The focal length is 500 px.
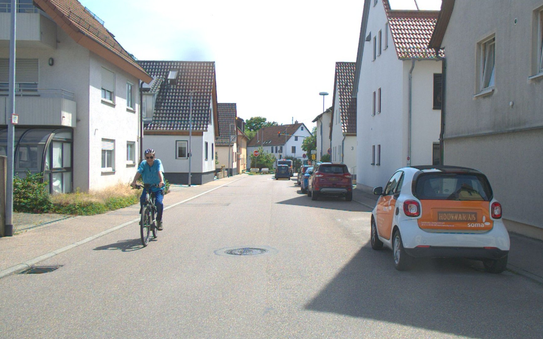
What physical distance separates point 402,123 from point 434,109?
56.7 inches

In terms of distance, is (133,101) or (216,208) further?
(133,101)

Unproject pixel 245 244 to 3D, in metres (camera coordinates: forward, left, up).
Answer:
(9.59, 0.49, -1.37)

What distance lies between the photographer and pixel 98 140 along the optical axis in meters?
19.4

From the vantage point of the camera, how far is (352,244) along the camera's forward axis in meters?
9.76

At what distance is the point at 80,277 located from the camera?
7.09m

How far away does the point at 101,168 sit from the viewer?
19.9 metres

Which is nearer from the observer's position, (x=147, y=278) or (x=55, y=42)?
(x=147, y=278)

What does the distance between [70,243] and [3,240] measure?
1353 millimetres

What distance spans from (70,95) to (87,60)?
1.39 meters

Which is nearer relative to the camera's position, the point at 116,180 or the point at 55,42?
the point at 55,42

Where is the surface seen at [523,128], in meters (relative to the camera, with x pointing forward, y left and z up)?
(10.34, -5.29, 0.82)

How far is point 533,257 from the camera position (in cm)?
819

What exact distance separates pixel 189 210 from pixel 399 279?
11536mm

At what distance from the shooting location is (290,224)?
42.4 ft

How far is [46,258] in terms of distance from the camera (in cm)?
850

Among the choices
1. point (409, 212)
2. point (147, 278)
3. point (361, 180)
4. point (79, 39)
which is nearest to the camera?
point (147, 278)

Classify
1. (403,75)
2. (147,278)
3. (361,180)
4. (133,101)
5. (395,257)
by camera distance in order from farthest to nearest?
(361,180)
(133,101)
(403,75)
(395,257)
(147,278)

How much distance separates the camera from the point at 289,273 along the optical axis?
280 inches

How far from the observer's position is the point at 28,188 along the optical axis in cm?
1551

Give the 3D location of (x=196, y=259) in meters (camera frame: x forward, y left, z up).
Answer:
(8.23, 1.23, -1.40)

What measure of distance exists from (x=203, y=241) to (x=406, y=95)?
44.3 ft

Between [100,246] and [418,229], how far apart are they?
6.01m
